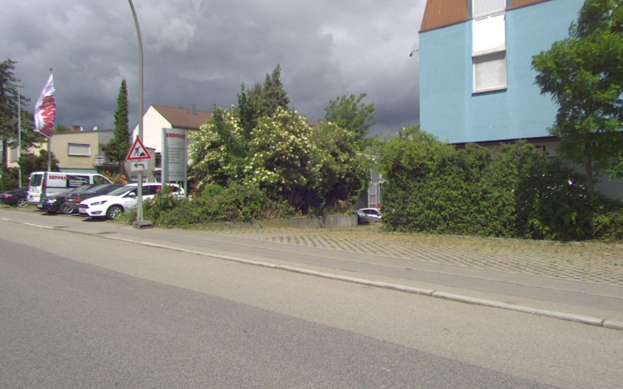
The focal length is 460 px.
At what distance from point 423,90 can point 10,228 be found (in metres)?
16.5

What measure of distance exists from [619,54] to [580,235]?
4.89 meters

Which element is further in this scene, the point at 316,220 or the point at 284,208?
the point at 316,220

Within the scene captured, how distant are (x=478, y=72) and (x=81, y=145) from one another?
43953mm

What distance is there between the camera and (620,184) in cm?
1670

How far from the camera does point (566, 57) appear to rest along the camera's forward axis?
1156 centimetres

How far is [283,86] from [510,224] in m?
31.7

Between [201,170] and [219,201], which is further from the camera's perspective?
[201,170]

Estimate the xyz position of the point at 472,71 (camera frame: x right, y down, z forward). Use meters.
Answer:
(6.45, -4.76, 18.26)

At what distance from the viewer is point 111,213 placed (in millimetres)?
18290

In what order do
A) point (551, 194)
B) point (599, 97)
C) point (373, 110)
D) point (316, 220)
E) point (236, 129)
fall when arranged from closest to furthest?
point (599, 97)
point (551, 194)
point (316, 220)
point (236, 129)
point (373, 110)

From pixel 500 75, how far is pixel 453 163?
4720mm

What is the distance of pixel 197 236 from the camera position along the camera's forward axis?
1299 cm

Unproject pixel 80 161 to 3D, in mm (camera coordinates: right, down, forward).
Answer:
(-24297, -3388, 49226)

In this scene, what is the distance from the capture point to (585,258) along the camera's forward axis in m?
9.37

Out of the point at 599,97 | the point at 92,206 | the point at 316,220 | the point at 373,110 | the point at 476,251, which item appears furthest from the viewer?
the point at 373,110

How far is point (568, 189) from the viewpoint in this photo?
13207 mm

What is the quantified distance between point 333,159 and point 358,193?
110 inches

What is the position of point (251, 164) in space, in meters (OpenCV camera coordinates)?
(-2.46, -1.21, 19.02)

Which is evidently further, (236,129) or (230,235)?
(236,129)

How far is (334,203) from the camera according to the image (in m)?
21.5

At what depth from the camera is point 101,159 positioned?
49.6 meters

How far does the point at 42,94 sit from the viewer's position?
90.1 ft
